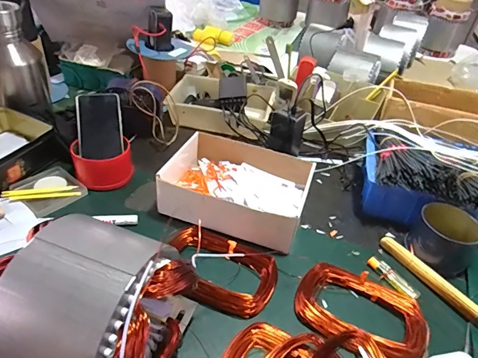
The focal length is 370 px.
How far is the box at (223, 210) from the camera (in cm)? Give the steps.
Opposite edges: (156, 174), (300, 221)
True span ≈ 27.6 cm
Span in the image = √((300 − 156)² + (221 − 174)²) = 151 px
Depth = focal length × true span / span in the image = 370 × 27.6 / 151 = 67.6 cm
